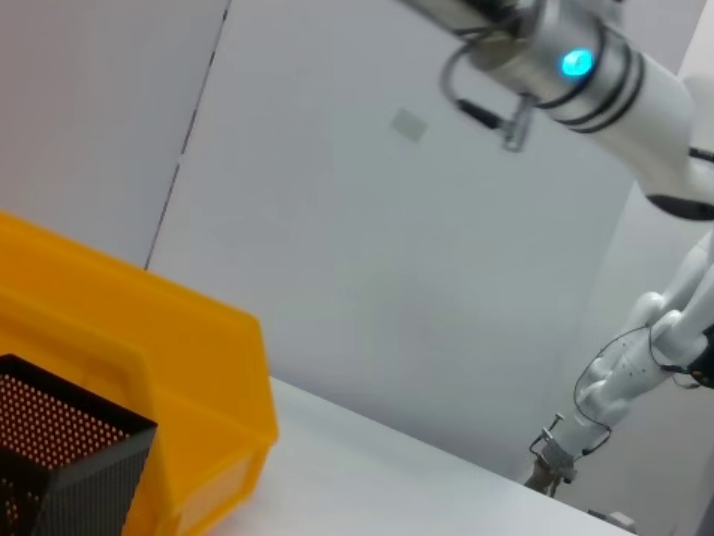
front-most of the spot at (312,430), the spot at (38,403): spot at (38,403)
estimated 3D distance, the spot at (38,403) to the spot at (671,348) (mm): 1667
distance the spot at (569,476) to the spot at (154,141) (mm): 1451
